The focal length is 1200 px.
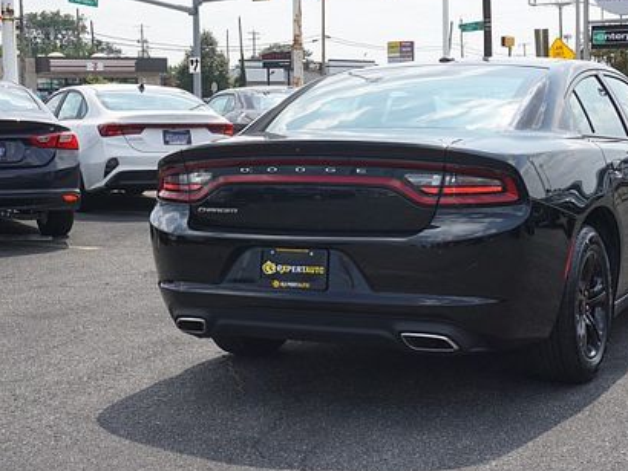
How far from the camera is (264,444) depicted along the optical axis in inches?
181

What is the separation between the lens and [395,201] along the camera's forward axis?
4.80 metres

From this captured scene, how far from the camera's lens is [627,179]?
5898 millimetres

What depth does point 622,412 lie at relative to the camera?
4956 millimetres

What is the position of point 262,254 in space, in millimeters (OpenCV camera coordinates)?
(-214, 80, 5013)

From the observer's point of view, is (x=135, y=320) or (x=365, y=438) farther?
(x=135, y=320)

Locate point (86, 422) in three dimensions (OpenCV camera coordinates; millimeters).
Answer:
(-930, 767, 4941)

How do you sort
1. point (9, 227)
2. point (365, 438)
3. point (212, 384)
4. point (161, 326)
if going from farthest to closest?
point (9, 227) > point (161, 326) > point (212, 384) > point (365, 438)

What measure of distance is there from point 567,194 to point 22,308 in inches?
148

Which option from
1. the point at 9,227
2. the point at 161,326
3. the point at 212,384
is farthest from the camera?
the point at 9,227

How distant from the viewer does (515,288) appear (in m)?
4.78

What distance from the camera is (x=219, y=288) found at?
5.11 m

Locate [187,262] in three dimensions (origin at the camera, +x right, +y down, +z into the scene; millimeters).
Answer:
(-547, 116, 5213)

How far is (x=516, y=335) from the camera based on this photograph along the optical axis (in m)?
4.87

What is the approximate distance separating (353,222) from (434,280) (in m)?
0.41

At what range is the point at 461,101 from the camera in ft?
18.3

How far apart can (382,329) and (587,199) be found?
3.95ft

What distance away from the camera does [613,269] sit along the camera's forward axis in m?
5.78

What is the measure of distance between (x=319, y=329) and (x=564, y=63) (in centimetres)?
217

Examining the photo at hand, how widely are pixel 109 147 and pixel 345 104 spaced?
7.46 m

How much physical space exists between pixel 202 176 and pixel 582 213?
1.67 m

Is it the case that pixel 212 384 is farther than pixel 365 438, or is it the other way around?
pixel 212 384

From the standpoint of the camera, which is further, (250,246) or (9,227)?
(9,227)
